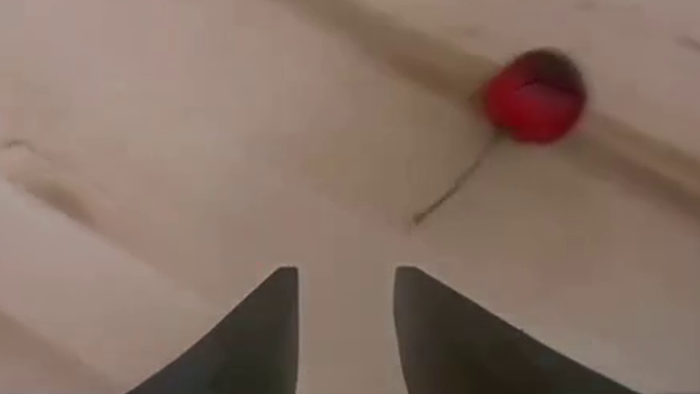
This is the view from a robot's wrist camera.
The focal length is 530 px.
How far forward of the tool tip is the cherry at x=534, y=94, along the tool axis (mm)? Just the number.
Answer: 36
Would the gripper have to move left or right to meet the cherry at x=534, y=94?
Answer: right
